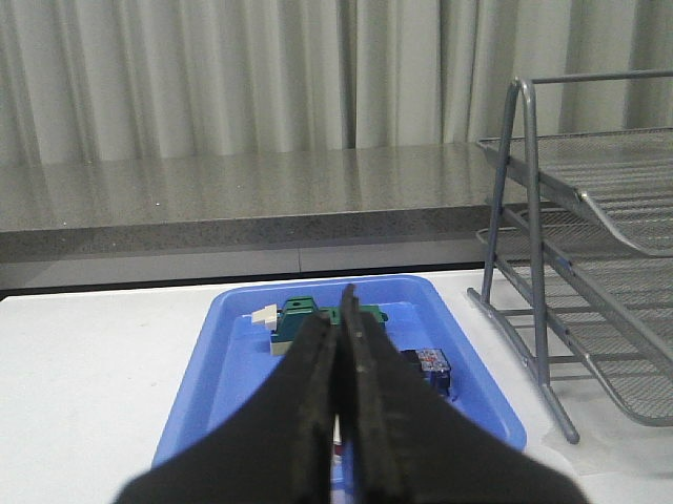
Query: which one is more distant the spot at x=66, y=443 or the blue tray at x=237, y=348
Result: The blue tray at x=237, y=348.
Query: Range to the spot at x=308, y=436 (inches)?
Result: 2.6 in.
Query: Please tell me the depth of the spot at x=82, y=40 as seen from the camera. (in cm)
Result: 112.8 cm.
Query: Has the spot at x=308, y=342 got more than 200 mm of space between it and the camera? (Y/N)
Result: N.
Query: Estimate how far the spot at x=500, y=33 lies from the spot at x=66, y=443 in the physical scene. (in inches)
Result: 45.4 in.
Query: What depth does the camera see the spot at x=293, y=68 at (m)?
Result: 1.185 m.
